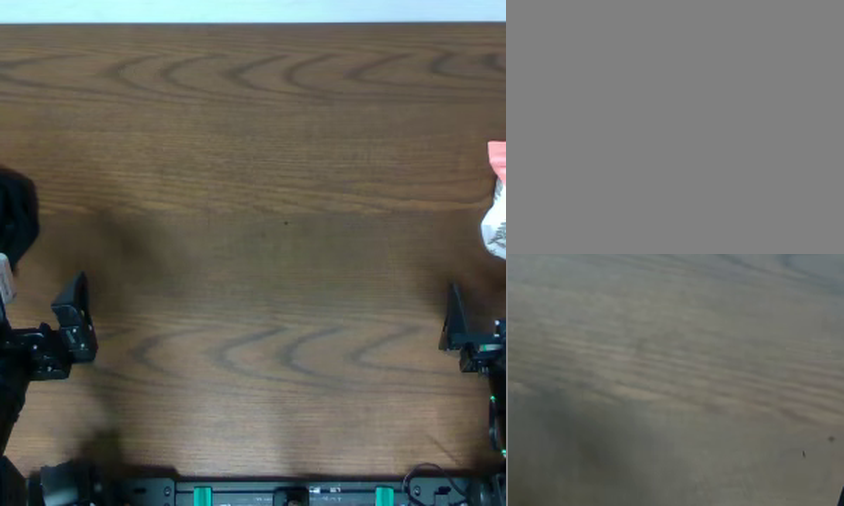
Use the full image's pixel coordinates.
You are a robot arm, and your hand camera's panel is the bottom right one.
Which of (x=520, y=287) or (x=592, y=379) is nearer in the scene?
(x=592, y=379)

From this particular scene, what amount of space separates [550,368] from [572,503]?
0.135 meters

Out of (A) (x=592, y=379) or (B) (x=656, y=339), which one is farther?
(B) (x=656, y=339)

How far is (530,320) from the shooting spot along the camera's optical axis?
1.529 ft

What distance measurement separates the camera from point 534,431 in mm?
401

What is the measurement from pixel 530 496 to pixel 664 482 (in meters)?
0.116

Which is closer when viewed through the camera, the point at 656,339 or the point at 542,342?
the point at 542,342

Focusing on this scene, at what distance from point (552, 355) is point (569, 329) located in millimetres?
38

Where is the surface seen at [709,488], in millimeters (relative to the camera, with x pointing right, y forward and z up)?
(27, 420, -94)

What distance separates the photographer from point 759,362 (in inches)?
20.34

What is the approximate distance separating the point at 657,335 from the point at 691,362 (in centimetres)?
4.7

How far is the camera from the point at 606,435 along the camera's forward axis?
0.419 meters

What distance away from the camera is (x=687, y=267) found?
57.1cm

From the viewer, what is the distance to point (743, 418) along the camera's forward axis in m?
0.470

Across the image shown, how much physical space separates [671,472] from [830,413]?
188 millimetres

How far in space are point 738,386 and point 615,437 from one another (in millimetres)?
145

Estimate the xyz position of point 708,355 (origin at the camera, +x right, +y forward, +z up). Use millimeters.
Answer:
(33, 503, 27)

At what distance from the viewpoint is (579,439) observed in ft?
1.344

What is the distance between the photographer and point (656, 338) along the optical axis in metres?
0.497

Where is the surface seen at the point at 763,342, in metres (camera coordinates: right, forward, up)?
(0.096, 0.535, 0.043)

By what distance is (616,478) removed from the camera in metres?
0.401
